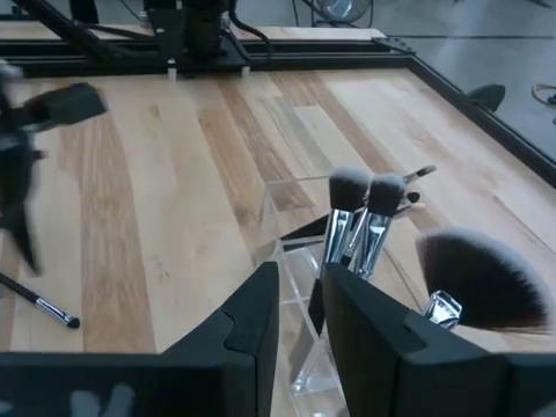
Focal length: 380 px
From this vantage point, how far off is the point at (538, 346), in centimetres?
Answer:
30.1 centimetres
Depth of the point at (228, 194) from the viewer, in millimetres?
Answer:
368 millimetres
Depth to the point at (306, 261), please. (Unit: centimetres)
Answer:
32.4 centimetres
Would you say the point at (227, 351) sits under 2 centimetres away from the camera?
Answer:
No
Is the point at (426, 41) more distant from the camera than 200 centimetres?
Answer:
Yes
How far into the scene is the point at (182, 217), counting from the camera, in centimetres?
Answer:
33.6 centimetres
